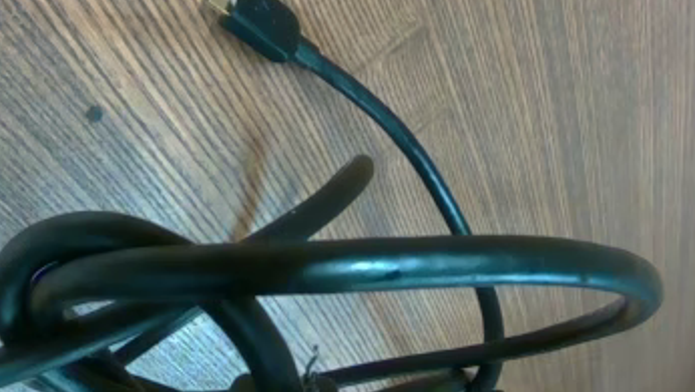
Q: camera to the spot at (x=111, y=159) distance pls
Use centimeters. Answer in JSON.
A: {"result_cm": 16.9}
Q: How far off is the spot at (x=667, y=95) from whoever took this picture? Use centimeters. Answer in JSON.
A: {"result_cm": 34.2}
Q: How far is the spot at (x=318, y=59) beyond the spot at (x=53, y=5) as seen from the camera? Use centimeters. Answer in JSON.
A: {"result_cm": 4.8}
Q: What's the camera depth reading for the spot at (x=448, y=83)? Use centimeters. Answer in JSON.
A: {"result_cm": 23.8}
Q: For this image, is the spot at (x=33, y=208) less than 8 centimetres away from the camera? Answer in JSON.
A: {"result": false}
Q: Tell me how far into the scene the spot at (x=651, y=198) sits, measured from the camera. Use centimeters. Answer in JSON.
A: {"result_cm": 38.5}
